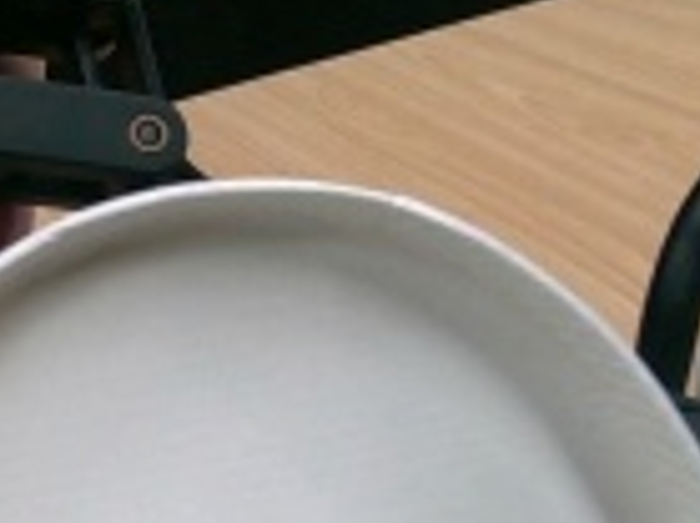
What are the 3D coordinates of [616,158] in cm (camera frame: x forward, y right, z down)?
(46.7, 9.9, -3.9)

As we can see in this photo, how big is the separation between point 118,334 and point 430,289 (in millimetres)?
21

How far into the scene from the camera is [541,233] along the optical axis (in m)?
0.415

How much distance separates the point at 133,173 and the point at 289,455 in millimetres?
64

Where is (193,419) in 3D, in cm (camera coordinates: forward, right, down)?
(7.1, -1.0, 1.0)

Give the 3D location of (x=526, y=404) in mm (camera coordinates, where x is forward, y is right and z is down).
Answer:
(77, 11, 10)

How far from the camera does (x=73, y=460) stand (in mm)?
68

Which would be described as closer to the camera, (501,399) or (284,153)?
(501,399)

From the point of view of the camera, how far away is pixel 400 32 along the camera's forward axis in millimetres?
1469

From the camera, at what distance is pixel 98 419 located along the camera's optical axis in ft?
0.226

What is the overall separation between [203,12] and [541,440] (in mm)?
1277

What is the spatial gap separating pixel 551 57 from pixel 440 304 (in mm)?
507

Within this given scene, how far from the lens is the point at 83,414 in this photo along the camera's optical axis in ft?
0.225

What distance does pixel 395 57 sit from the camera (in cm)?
58.3

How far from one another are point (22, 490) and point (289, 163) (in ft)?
1.359

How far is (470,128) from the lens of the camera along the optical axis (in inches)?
19.63

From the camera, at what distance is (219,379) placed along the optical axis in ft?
0.235

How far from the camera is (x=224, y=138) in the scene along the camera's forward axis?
507mm
